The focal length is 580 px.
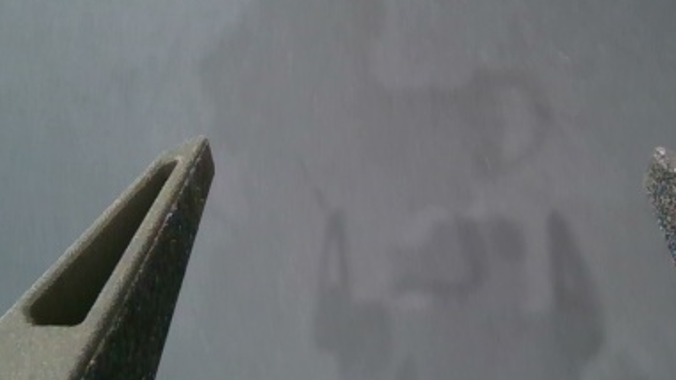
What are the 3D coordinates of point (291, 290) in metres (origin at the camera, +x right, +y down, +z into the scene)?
(-0.021, 0.048, 0.279)

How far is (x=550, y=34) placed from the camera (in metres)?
0.260

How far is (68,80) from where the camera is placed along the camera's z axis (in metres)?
0.302

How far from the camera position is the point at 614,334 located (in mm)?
252

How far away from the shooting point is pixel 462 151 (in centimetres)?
26.7

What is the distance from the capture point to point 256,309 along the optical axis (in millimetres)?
282

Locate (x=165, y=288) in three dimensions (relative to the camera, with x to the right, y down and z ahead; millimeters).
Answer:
(-29, 17, 101)

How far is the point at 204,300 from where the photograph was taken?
11.29 inches

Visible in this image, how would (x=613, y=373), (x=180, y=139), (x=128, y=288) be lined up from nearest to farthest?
(x=128, y=288)
(x=613, y=373)
(x=180, y=139)

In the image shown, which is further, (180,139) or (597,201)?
(180,139)

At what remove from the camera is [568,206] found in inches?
10.13

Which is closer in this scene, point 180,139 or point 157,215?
point 157,215

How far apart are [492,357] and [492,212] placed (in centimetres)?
6.7

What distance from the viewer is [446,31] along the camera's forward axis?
0.883ft

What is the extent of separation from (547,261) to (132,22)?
0.235 m

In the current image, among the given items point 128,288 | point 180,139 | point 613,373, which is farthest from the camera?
point 180,139

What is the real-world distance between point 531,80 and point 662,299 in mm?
115

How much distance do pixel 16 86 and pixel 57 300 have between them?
26.3 cm

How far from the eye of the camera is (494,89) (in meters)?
0.265

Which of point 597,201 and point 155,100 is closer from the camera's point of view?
point 597,201

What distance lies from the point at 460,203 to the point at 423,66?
0.067 m

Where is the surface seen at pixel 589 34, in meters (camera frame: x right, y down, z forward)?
(0.117, -0.072, 0.257)

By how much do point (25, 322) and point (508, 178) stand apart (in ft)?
0.723
